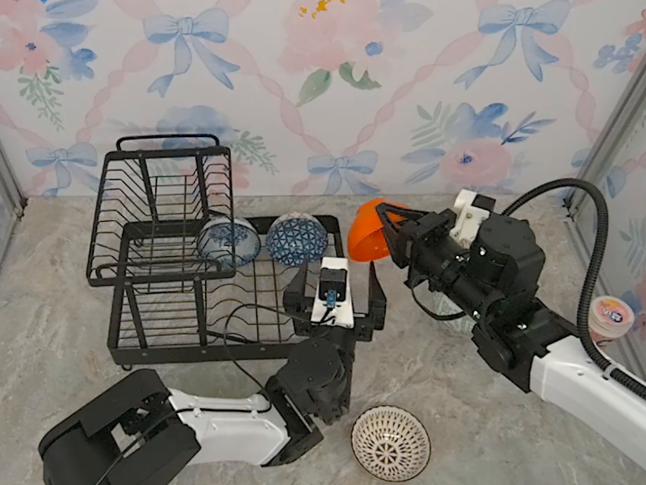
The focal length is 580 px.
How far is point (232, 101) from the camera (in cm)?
107.9
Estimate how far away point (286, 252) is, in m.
1.120
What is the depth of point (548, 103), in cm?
108.1
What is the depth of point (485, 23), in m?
0.965
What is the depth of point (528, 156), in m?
1.177
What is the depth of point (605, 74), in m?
1.029
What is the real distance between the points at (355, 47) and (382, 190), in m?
0.342
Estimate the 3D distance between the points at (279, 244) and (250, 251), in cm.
6.0
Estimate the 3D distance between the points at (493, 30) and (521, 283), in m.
0.570
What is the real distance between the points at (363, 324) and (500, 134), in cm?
62.9
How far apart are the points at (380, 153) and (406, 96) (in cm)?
13.9
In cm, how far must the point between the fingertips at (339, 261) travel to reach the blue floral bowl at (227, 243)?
36.8
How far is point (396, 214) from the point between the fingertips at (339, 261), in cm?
9.8
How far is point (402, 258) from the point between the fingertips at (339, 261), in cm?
10.2
